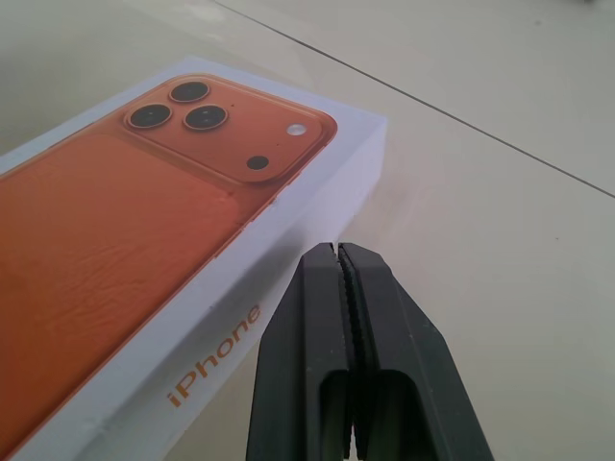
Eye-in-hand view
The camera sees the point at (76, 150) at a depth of 12.5 centimetres.
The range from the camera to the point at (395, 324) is 6.5 centimetres.
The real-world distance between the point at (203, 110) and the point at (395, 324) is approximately 10.8 centimetres.
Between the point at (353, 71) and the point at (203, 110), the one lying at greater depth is the point at (353, 71).
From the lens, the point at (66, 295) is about 8.7 centimetres away.
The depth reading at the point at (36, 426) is 6.9 centimetres.
